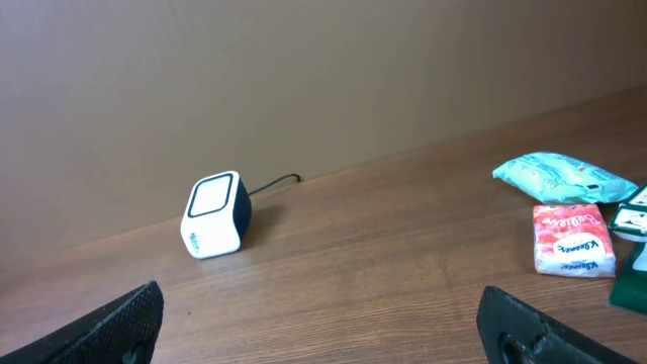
How long would a straight line from the point at (606, 108) to the point at (360, 331) be (cm)? Just the number.

53.8

How far into the scene is the point at (606, 108), counting from the camera (cm)? Just the number.

52.1

What depth does the camera see the point at (360, 331) at (cm)? Just the number.

30.3

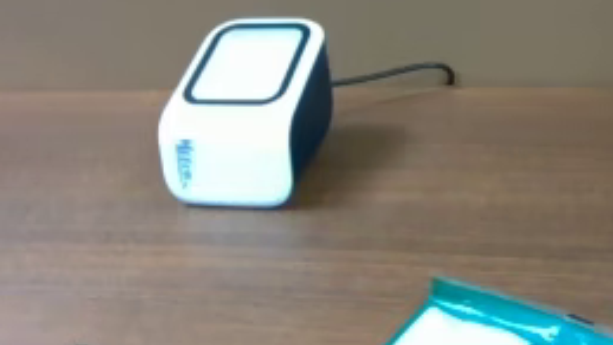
How long would a straight line from the point at (334, 133) to the point at (462, 320) be (cm)? Just the number.

25.6

How far into the scene is the point at (375, 60), counting from the camera (cm)? Just the number.

64.7

What depth does the camera see the point at (462, 320) at (cm)? Just the number.

36.0

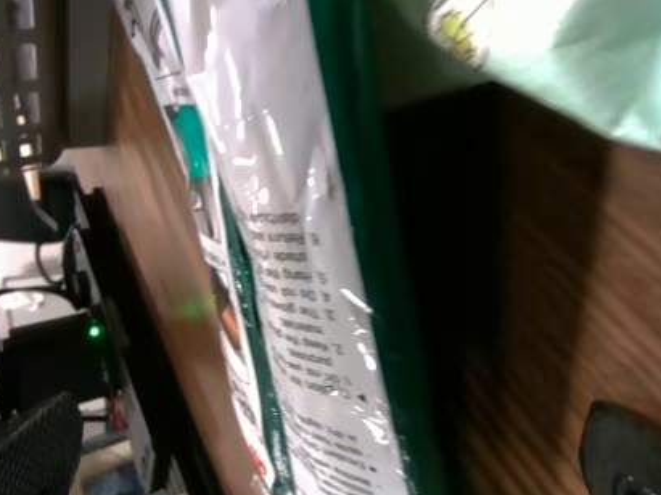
How long would a straight line from the point at (369, 421) to the point at (151, 310) be (cm)? Just the number.

28.3

How far into the scene is the point at (7, 53), counting from the camera (cm)? Just the number.

30.3

What depth does the camera see the point at (151, 310) at (cm)? Just the number.

35.9

